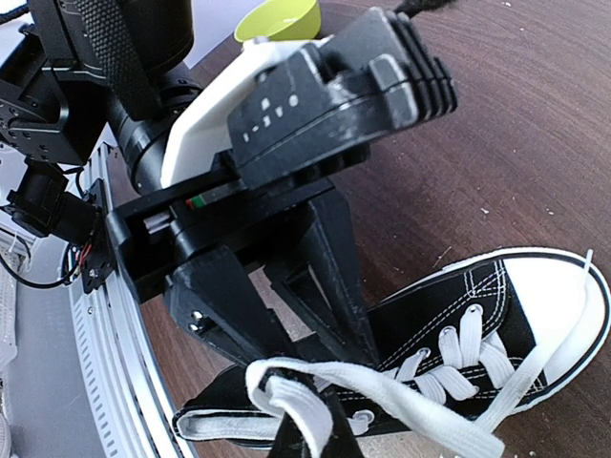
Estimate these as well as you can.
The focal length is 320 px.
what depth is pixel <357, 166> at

Somewhere near 25.4 cm.

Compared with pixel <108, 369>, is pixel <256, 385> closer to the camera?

Yes

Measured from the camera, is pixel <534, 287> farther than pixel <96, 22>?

Yes

